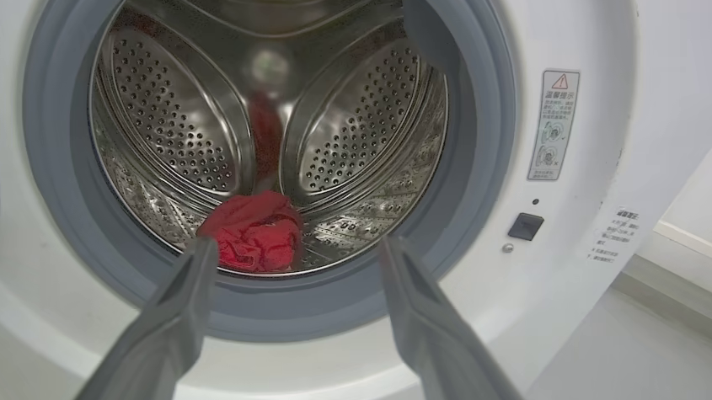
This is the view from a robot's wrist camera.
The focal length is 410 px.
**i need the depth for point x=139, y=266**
324 mm

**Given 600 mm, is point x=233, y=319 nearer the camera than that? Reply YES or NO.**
YES

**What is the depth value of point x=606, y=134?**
319 mm

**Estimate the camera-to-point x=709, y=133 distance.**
324 mm

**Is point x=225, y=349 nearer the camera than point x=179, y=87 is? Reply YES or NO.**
YES

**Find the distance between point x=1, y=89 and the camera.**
236 mm

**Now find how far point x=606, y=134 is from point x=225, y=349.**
354 mm

